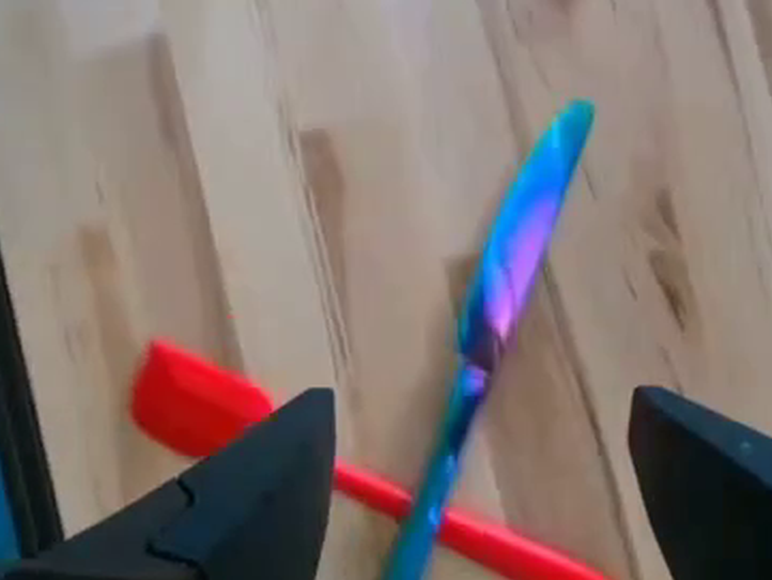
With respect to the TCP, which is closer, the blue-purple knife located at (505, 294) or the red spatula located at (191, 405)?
The blue-purple knife.
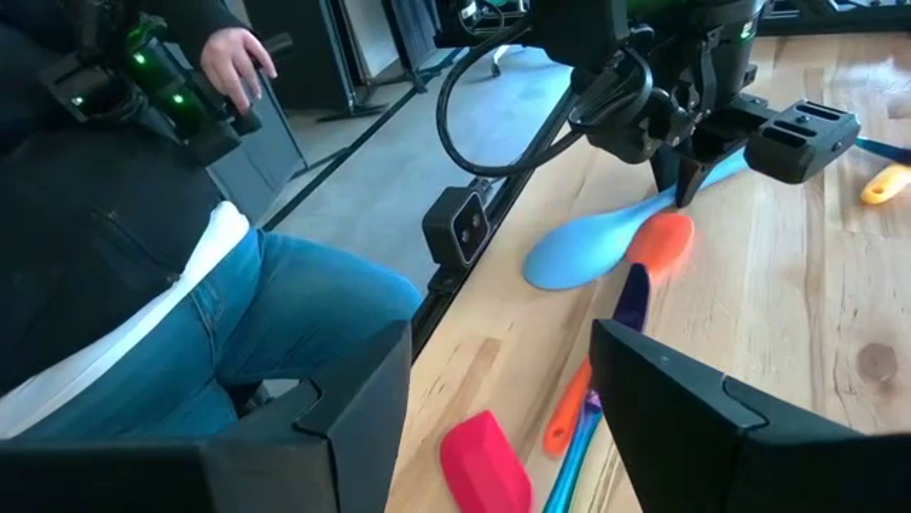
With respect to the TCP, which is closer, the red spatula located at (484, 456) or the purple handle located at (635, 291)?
The red spatula.
